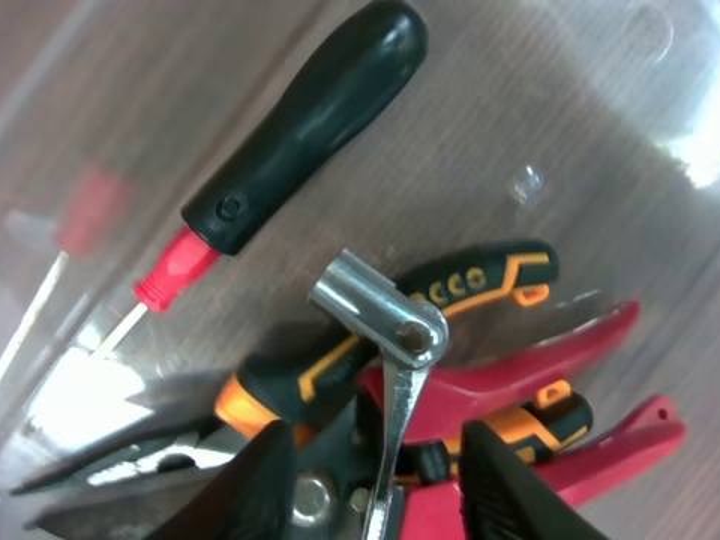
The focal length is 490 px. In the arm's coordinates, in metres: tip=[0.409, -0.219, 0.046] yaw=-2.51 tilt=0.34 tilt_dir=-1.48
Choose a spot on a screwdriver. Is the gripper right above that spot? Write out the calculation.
Screwdriver: at (362, 65)
Where the gripper would land: (358, 389)
Gap right in the picture ≈ 0.001 m
Gap up in the picture ≈ 0.078 m
Picture right, in the arm's axes = (cos(yaw), sin(yaw)) = (cos(-2.51), sin(-2.51)) = (-0.807, -0.590)
Picture up, in the arm's axes = (-sin(yaw), cos(yaw)) = (0.590, -0.807)
Move = gap right × picture right + gap up × picture up = 0.001 × (-0.807, -0.590) + 0.078 × (0.590, -0.807) = (0.045, -0.064) m
Goal = tip + move = (0.409, -0.219) + (0.045, -0.064) = (0.454, -0.283) m
Distance to move = √(0.045² + (-0.064)²) = 0.078 m
Lined up (within 0.02 m)? 0.078 ≥ 0.02, so no
